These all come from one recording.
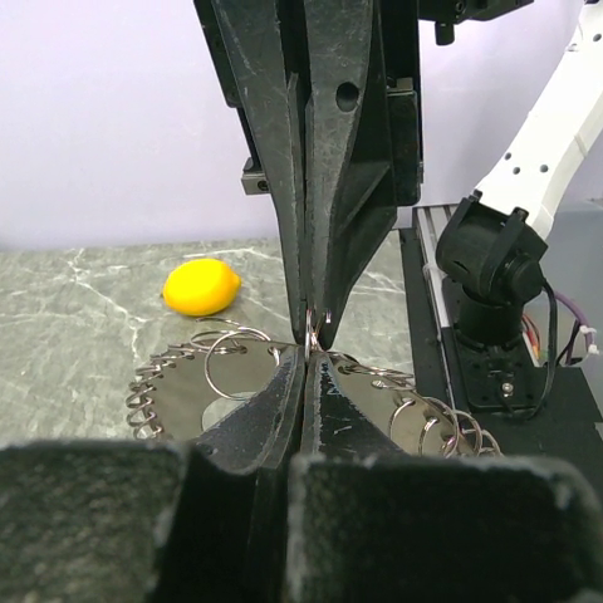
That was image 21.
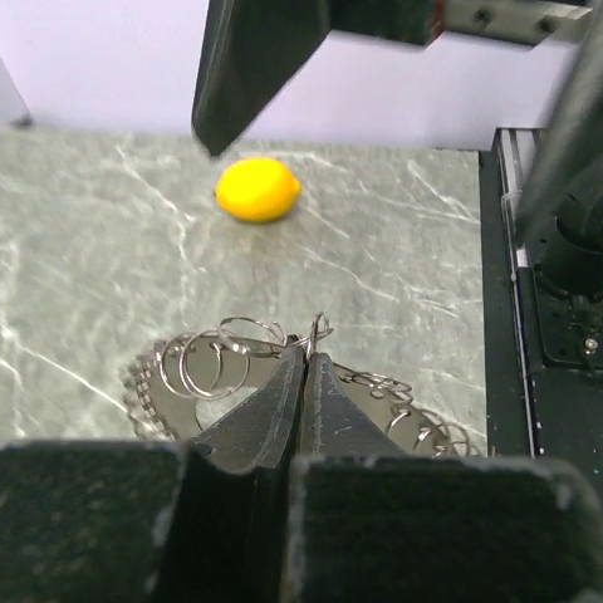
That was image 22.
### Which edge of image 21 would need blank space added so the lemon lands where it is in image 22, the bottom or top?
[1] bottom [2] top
1

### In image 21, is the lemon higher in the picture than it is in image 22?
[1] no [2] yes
1

